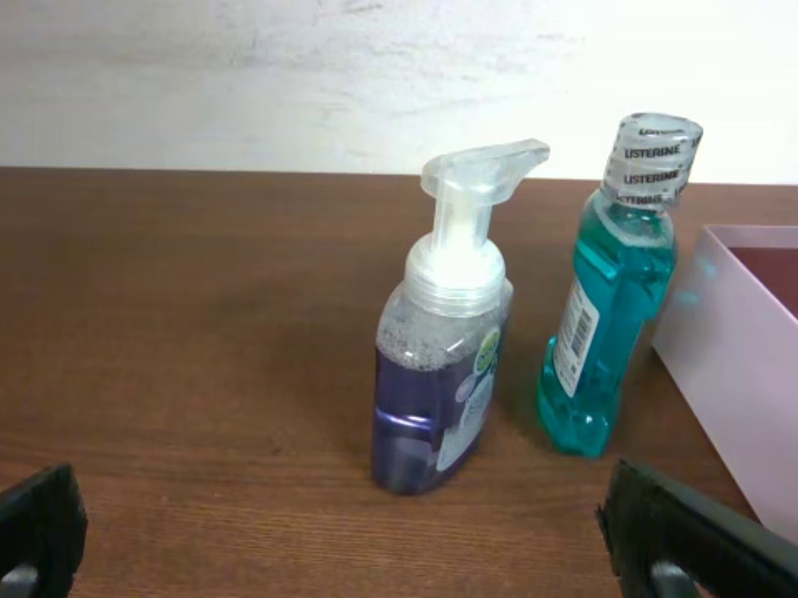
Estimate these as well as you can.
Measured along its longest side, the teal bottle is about 17.2 cm.
